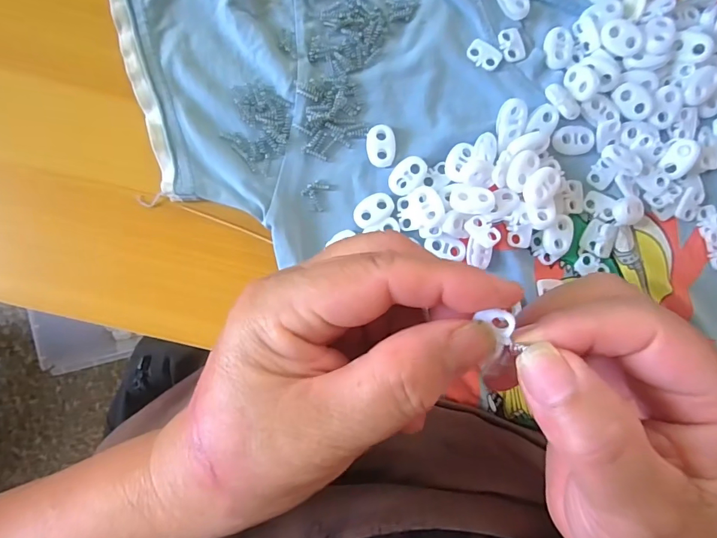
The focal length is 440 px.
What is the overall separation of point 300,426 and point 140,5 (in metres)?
0.230

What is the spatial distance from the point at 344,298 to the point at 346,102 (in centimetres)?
14.8

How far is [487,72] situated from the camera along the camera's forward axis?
0.240 m

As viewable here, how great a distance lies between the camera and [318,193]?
235mm

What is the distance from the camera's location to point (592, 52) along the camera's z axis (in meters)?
0.241

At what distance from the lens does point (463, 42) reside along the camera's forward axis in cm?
24.2

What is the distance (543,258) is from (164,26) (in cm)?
23.7

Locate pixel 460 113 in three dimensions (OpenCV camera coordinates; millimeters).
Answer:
(56, -85, 240)

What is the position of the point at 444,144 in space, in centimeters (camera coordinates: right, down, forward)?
(4.6, -6.7, 23.5)

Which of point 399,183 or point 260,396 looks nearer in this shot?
point 260,396

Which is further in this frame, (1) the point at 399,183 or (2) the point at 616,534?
(1) the point at 399,183

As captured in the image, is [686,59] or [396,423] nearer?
[396,423]

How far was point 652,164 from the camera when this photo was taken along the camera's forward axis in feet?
0.787

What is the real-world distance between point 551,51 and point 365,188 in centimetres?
12.6

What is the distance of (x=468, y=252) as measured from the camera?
0.756ft

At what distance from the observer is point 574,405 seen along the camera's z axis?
0.122m

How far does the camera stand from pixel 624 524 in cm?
12.0

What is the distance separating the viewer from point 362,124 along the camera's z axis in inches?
9.35

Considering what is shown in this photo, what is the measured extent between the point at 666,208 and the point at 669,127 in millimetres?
44

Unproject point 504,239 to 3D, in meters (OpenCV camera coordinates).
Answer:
(0.078, -0.015, 0.235)

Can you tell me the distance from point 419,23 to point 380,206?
103mm
